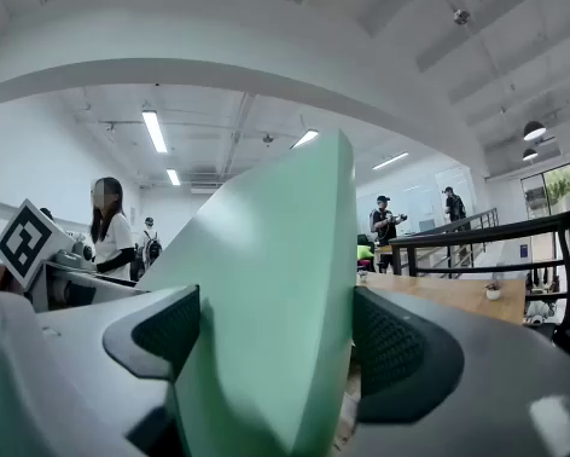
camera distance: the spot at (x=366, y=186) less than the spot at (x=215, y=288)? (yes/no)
No

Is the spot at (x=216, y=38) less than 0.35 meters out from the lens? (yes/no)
No

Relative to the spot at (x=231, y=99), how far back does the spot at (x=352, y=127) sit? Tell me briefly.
1.45 meters behind.

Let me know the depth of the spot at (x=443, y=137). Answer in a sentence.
It's about 2.01 meters away.

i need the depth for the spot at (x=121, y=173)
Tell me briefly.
3.59 meters, roughly.

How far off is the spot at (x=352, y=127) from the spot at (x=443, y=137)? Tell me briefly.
Roughly 2.36 meters.

